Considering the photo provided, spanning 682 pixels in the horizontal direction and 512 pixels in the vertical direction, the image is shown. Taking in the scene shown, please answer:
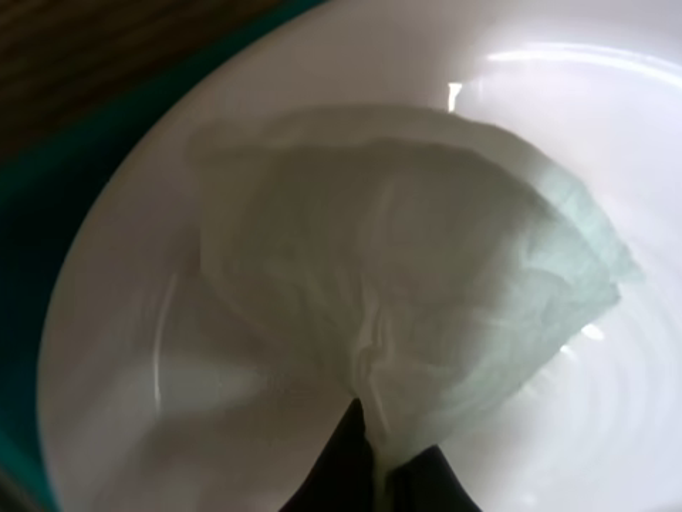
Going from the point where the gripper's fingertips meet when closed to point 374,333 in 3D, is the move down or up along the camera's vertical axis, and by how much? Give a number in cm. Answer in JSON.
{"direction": "up", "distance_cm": 1.9}

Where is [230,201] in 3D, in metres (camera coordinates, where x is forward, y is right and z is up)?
(0.090, -0.021, 0.010)

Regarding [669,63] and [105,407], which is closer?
[669,63]

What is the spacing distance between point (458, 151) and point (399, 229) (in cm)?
1.8

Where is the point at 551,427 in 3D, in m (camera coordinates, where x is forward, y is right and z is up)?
(0.102, 0.049, -0.040)

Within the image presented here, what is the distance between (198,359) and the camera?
99 millimetres

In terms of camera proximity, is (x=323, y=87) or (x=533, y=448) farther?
(x=533, y=448)

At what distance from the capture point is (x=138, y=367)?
0.322 ft

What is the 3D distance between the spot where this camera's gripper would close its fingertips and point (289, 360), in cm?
2.2

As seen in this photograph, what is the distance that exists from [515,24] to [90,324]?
96mm

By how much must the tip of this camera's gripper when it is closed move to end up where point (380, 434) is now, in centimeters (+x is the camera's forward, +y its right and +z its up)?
(-1.5, -0.1, 0.3)

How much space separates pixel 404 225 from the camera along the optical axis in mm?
90

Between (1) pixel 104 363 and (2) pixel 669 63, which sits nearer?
(2) pixel 669 63

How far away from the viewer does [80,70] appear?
0.292 ft

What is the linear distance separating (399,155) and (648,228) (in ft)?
0.167

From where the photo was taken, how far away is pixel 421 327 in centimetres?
9.0

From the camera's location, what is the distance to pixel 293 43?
0.079 m

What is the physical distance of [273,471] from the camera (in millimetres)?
109

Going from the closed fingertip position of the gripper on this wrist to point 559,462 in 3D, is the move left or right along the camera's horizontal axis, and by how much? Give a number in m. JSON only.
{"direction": "right", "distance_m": 0.044}

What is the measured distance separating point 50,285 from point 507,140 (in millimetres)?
94

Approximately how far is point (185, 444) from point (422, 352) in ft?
0.186

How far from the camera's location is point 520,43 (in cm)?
7.4

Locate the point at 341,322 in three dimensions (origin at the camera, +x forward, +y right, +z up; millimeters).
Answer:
(92, 0, -13)

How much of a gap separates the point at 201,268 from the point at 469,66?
0.063 metres

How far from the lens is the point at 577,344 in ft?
0.311
